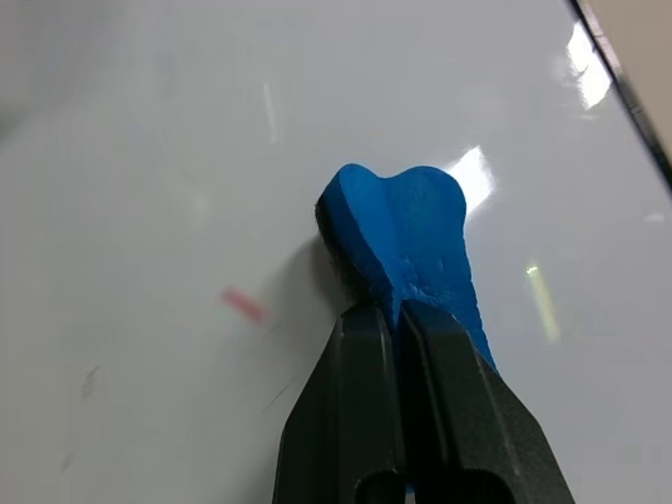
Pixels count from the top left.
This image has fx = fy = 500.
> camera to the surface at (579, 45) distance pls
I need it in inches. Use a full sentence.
The surface at (579, 45) sits 6.2 inches from the camera.
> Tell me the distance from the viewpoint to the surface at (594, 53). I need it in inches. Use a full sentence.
Measured from the camera, the surface at (594, 53) is 6.1 inches away.
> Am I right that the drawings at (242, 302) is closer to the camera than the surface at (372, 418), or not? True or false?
False
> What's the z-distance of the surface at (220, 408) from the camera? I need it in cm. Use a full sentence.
The surface at (220, 408) lies at roughly 11.3 centimetres from the camera.
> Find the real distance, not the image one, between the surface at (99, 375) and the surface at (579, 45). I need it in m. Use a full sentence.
The direct distance between the surface at (99, 375) and the surface at (579, 45) works out to 0.170 metres.
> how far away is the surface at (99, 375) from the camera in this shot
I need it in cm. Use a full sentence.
The range from the camera to the surface at (99, 375) is 12.1 centimetres.
